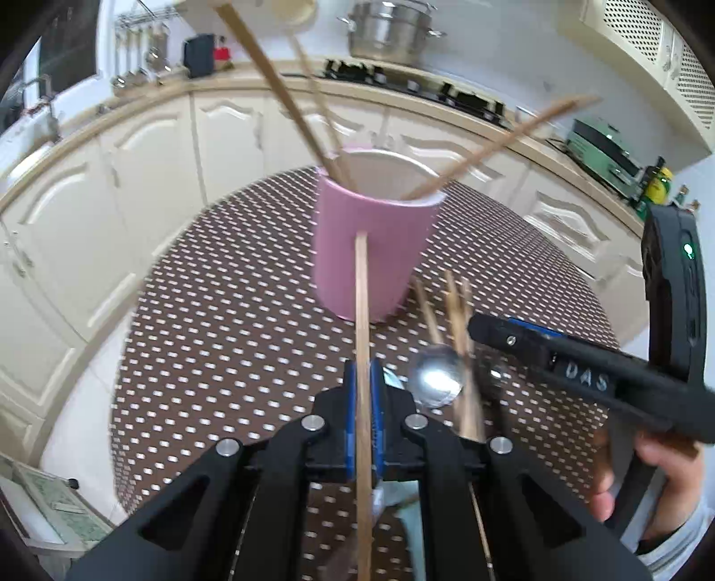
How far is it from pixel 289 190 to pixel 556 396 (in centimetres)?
38.3

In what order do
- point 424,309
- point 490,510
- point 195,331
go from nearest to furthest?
point 490,510 → point 195,331 → point 424,309

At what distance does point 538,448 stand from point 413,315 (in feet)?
0.533

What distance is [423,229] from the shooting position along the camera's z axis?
164mm

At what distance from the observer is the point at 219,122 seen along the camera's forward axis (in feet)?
2.533

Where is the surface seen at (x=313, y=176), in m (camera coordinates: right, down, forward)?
(-0.066, -0.174, 0.360)

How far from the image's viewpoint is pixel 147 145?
0.654 metres

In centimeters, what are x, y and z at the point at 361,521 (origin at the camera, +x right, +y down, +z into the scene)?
(0.1, 8.9, 8.3)

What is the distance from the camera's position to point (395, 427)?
0.082 metres

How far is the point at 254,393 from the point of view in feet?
0.560

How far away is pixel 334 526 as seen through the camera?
0.408 feet

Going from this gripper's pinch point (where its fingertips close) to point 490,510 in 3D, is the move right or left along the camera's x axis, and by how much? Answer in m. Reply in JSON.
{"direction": "right", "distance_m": 0.034}

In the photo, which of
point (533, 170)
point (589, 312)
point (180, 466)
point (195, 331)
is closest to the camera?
point (180, 466)

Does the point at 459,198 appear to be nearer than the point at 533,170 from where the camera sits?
Yes

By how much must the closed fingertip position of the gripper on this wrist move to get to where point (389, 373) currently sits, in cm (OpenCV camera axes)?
(2.2, 1.9, 6.2)

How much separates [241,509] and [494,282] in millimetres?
300

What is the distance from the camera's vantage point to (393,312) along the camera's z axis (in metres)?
0.226

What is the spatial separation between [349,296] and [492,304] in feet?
0.511

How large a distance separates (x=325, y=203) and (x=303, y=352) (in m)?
0.106

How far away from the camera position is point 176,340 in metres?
0.181

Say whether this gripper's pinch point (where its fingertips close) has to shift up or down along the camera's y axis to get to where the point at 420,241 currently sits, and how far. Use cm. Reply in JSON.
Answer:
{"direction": "up", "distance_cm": 7.2}

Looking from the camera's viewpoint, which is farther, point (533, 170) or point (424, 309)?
point (533, 170)

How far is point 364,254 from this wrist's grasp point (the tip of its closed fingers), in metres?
0.063

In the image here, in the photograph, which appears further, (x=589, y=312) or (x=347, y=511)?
(x=589, y=312)

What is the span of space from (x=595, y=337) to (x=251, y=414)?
0.387 m

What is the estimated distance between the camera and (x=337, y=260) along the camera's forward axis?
181 mm

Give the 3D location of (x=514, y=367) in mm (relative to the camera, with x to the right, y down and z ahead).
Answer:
(138, 61, 214)
